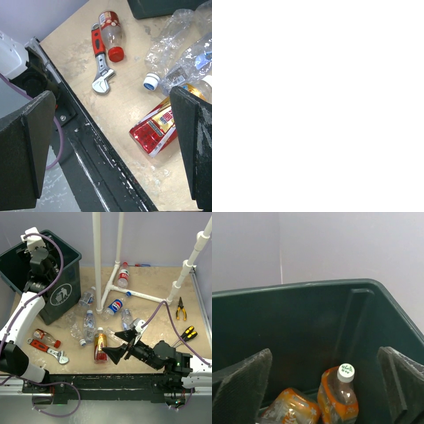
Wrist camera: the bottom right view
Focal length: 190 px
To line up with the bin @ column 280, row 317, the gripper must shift left.
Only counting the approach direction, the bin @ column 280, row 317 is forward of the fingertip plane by 12.0 cm.
